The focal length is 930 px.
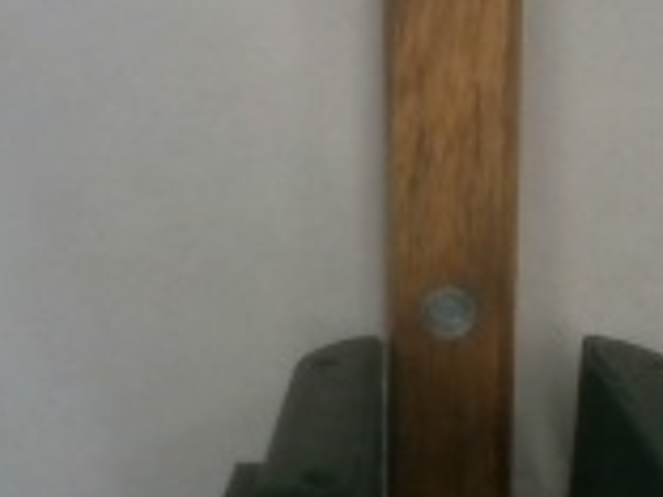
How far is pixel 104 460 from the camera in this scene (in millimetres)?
117

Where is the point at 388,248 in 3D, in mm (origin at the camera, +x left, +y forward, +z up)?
(-6, 89, 0)

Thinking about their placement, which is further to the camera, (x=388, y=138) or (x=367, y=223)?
(x=367, y=223)

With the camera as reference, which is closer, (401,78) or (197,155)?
(401,78)

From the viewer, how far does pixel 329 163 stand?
0.382 ft

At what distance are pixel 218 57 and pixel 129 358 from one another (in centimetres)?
3.9

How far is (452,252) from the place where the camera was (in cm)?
8.7

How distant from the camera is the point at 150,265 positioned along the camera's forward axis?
119 mm

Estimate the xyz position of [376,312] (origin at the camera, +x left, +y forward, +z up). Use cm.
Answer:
(-0.6, 11.4, -0.8)

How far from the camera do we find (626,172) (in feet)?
0.364

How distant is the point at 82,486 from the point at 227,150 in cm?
4.6

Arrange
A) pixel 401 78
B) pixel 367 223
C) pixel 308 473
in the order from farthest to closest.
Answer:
1. pixel 367 223
2. pixel 401 78
3. pixel 308 473

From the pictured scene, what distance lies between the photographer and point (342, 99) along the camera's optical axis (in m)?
0.117

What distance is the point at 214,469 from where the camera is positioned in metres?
0.115

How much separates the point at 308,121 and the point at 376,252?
18 mm

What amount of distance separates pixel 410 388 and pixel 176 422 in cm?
4.1

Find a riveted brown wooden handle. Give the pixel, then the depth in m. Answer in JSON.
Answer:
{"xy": [448, 159], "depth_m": 0.089}

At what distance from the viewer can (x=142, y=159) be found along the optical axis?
12.0cm
